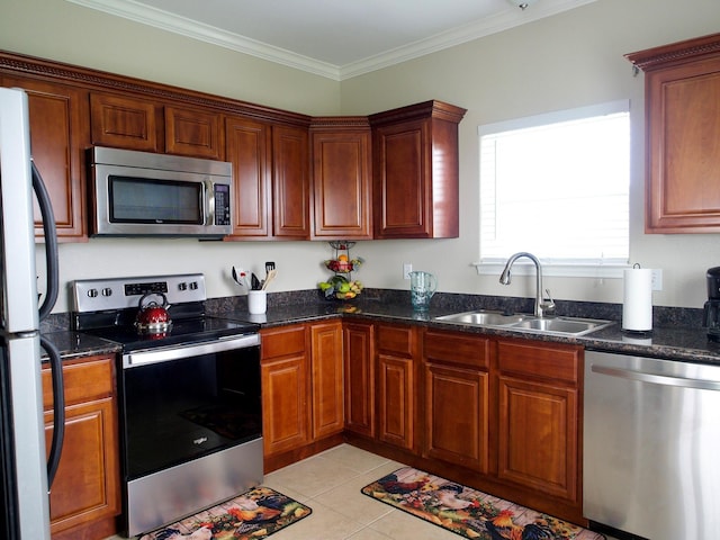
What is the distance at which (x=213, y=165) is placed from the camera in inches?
122

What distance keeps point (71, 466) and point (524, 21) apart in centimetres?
333

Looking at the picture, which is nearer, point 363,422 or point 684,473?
point 684,473

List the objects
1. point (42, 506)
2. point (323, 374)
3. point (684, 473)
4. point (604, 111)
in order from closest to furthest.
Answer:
point (42, 506), point (684, 473), point (604, 111), point (323, 374)

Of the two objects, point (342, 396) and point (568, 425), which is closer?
point (568, 425)

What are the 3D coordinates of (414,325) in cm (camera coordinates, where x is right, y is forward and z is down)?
(32, 312, 32)

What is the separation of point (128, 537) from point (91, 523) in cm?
18

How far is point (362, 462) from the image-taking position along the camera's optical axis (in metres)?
3.30

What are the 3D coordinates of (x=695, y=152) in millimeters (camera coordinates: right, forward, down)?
(1458, 2332, -510)

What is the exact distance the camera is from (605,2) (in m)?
2.89

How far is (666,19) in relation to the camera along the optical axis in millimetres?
2691

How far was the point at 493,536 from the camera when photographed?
2.45m

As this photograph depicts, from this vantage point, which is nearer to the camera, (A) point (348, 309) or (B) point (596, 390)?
(B) point (596, 390)

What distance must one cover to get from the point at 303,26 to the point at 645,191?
2290 millimetres

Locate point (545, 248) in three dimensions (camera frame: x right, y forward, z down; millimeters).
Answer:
(1112, 3229, -132)

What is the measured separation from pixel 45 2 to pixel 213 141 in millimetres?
1070

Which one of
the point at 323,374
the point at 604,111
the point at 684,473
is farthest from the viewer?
the point at 323,374

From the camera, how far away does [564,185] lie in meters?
3.13

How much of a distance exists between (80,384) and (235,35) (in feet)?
8.04

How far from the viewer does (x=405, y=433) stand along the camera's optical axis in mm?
3199

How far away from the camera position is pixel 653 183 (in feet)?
8.03

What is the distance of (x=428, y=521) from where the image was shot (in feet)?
8.50

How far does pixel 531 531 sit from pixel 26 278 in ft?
7.60
